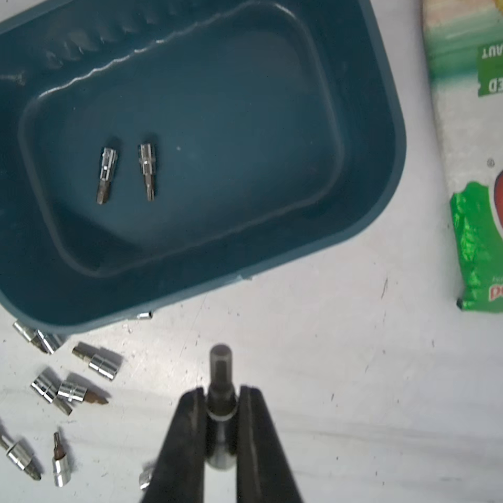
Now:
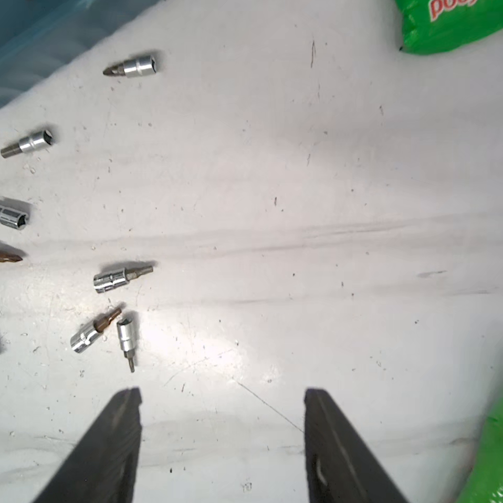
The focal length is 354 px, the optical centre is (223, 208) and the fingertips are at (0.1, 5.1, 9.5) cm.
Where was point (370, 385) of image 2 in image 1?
out of view
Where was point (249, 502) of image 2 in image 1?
out of view
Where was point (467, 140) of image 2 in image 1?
[499, 381]
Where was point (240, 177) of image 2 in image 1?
[307, 372]
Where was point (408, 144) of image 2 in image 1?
[450, 374]
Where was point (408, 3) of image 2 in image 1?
[472, 279]
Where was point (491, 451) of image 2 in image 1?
out of view
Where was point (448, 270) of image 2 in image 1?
[465, 479]
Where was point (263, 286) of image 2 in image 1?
[310, 462]
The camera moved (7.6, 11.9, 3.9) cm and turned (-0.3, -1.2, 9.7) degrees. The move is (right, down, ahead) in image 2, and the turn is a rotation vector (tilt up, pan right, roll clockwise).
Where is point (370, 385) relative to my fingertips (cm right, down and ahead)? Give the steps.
Same point in image 1: out of view, so can't triangulate
Depth ≈ 23.3 cm
Right of the camera ≈ 9.8 cm
Down from the camera ≈ 10.9 cm
Offset = (right, down, depth) − fingertips = (9.8, 10.9, 23.3) − (0.1, 5.1, 9.5) = (9.7, 5.8, 13.8) cm
Is that point where the fingertips would close? no
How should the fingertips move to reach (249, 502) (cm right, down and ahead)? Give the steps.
Same point in image 1: out of view, so can't triangulate
Depth ≈ 24.6 cm
Right of the camera ≈ 1.8 cm
Down from the camera ≈ 19.2 cm
Offset = (right, down, depth) − fingertips = (1.8, 19.2, 24.6) − (0.1, 5.1, 9.5) = (1.7, 14.1, 15.1) cm
Is that point where the fingertips would close? no
